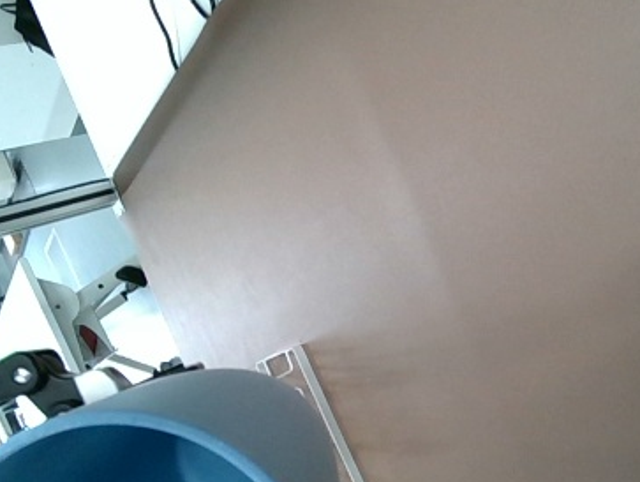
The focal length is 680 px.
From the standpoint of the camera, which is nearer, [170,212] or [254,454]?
[254,454]

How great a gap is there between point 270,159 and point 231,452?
709mm

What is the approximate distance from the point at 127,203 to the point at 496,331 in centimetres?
83.3

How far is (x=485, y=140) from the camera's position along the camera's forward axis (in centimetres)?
54.8

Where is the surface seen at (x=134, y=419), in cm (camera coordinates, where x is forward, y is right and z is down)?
(13.0, -3.5, 3.4)

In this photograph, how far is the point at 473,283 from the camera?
1.986 feet

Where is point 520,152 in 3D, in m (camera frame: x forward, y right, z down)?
(0.522, 0.156, -0.068)

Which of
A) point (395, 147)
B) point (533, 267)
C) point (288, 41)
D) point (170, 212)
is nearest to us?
point (533, 267)

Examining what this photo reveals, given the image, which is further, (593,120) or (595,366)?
(595,366)

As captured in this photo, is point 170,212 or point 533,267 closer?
point 533,267

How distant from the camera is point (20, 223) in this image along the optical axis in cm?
123.3

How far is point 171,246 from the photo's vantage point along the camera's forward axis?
1147 millimetres

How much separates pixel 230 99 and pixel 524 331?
1.547 feet

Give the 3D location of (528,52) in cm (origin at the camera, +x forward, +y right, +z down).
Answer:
(49.2, 15.1, -13.6)

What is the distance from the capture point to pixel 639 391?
0.49m

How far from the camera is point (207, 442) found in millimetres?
128

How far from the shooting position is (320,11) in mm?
670

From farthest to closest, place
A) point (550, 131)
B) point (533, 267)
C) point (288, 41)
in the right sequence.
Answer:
1. point (288, 41)
2. point (533, 267)
3. point (550, 131)

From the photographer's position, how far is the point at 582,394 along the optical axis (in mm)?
535

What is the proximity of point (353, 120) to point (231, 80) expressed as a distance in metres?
0.22

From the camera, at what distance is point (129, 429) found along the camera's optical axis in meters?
0.20

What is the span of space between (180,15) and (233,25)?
0.12 meters

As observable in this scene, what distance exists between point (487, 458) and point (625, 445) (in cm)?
17.3
